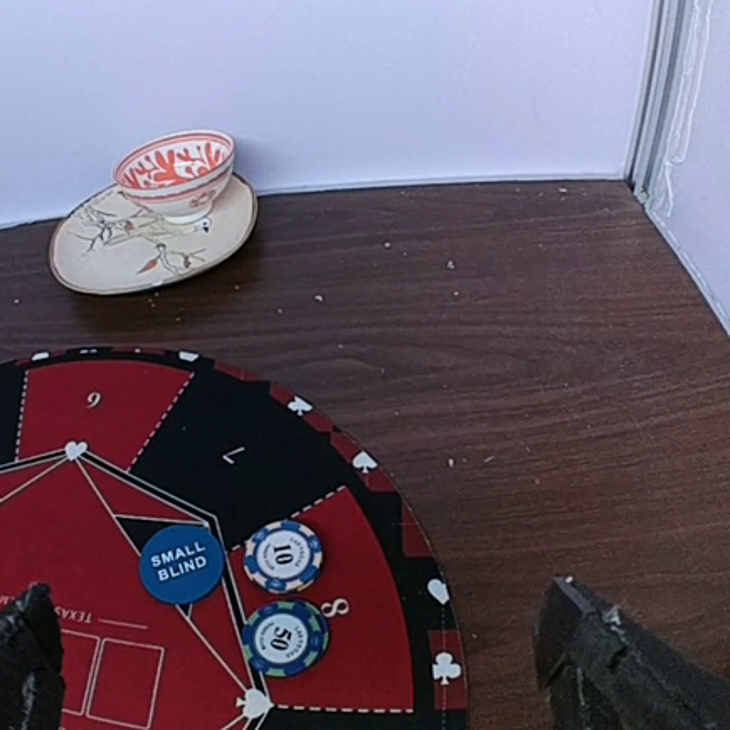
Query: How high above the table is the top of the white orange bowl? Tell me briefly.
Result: Its top is 0.069 m up.
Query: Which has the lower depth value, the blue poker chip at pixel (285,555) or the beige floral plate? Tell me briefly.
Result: The blue poker chip, by the look of it.
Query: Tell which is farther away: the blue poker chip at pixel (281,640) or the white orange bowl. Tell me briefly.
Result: It's the white orange bowl.
